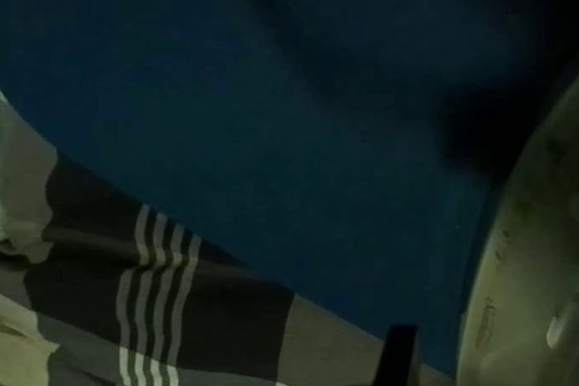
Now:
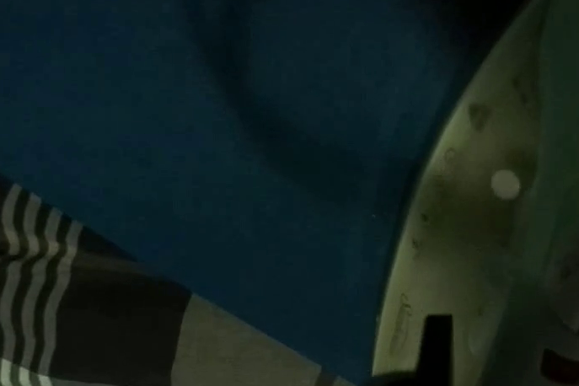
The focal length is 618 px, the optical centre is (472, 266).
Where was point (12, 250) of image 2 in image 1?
[142, 261]
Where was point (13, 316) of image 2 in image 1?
[146, 317]
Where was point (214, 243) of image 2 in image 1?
[316, 253]
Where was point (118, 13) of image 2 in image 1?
[237, 64]
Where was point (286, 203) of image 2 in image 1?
[380, 218]
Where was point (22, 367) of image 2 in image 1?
[153, 359]
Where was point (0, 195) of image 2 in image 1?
[132, 216]
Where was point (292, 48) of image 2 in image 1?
[387, 88]
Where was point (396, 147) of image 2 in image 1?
[477, 169]
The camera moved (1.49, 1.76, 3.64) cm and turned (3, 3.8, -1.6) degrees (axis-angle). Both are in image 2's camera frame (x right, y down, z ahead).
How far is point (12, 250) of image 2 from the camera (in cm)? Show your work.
Same point in image 1: (142, 261)
Lens distortion: small
With the camera's turn undone = (142, 261) rotated by (-3, -3.8, 1.6) degrees = (87, 284)
Shift in x = 87 - 12 = 75 px
Pixels from centre = 87 - 472 = -385 px
Depth = (focal length * move right - pixels from centre * move ahead) / shift = (618 * 1.49 - (-385) * 3.64) / 75 = (920.82 - (-1401.4)) / 75 = 2322.22 / 75 = 31.0 cm
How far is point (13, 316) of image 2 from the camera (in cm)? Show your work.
Same point in image 1: (146, 317)
Lens distortion: small
With the camera's turn undone = (146, 317) rotated by (-3, -3.8, 1.6) degrees = (88, 342)
Shift in x = 88 - 13 = 75 px
Pixels from centre = 88 - 472 = -384 px
Depth = (focal length * move right - pixels from centre * move ahead) / shift = (618 * 1.49 - (-384) * 3.64) / 75 = (920.82 - (-1397.76)) / 75 = 2318.58 / 75 = 30.9 cm
